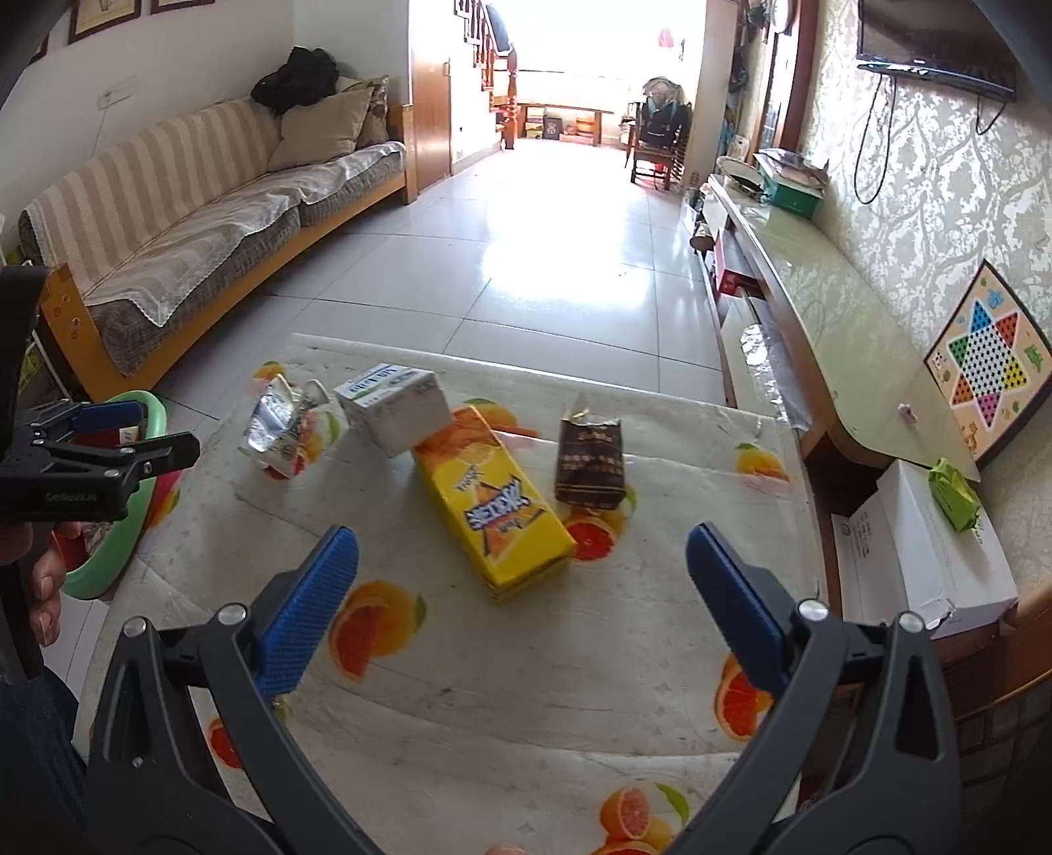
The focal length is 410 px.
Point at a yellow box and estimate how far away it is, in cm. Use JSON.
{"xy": [513, 538], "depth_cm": 22.6}
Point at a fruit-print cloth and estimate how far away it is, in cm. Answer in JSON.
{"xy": [502, 719], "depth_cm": 18.1}
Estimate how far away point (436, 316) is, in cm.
121.8
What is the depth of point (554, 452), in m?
0.32
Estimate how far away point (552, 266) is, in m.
1.49
